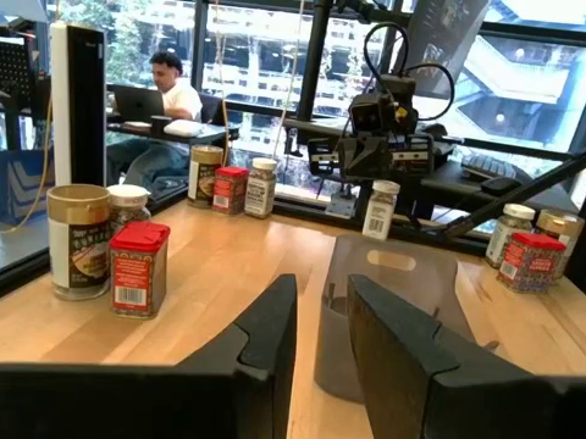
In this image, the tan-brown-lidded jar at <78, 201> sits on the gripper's left.
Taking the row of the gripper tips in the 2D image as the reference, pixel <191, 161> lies above it.
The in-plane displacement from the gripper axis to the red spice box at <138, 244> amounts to 14 centimeters to the left and 9 centimeters down.
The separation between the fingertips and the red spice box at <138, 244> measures 30 centimeters.
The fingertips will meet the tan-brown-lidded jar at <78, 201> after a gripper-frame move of 20 centimeters to the left, 5 centimeters down and 27 centimeters forward.
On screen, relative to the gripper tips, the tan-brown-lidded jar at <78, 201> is higher.
